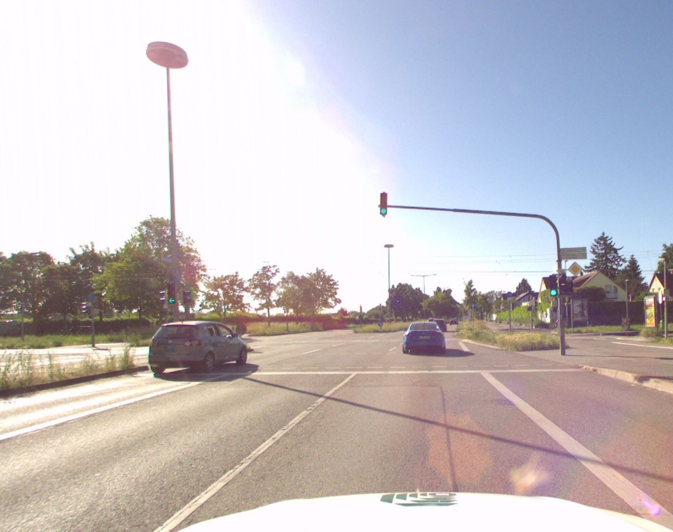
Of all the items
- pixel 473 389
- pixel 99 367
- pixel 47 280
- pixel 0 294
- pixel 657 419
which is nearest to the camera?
pixel 657 419

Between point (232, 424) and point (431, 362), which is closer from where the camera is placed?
point (232, 424)

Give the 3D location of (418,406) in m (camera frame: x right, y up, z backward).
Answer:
(1.41, -2.33, -7.51)

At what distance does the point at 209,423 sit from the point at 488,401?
4.64 meters

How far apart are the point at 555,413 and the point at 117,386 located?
9.88 metres

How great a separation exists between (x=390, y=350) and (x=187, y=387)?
1211 cm

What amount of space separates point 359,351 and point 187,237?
128ft

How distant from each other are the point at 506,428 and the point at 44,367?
12808mm

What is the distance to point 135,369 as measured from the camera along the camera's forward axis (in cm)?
1554

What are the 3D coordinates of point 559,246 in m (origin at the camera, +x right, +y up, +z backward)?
(8.63, 0.77, -16.90)

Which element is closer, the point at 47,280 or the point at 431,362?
the point at 431,362

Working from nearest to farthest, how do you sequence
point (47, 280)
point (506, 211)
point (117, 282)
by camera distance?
point (506, 211)
point (117, 282)
point (47, 280)

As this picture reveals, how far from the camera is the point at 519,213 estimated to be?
1731 cm

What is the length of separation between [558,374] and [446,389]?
12.7ft

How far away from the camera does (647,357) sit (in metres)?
13.3

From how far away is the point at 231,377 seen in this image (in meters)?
12.8

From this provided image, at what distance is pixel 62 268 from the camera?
66.3 meters

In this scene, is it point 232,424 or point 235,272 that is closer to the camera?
point 232,424

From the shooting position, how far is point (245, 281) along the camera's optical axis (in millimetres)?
75708

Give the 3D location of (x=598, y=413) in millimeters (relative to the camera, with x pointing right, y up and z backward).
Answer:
(4063, -2230, -6457)

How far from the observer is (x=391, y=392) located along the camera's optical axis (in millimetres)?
9059

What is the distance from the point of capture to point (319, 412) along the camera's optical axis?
739cm

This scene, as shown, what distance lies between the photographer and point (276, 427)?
6500mm
